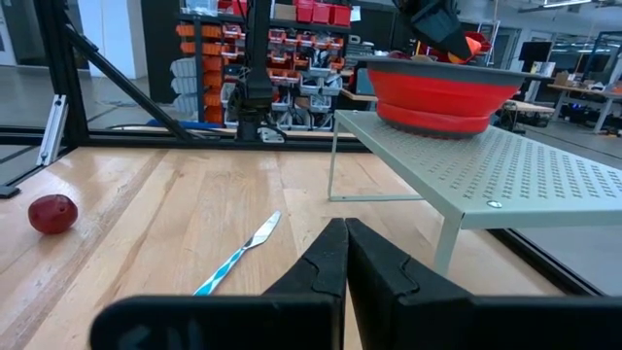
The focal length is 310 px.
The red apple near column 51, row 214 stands 2 inches high.
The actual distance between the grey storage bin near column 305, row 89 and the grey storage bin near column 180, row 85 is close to 47 inches.
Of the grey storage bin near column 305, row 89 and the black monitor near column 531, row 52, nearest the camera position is the grey storage bin.
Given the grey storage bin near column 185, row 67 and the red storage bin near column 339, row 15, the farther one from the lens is the grey storage bin.
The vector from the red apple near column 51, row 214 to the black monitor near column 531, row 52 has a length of 247 inches.
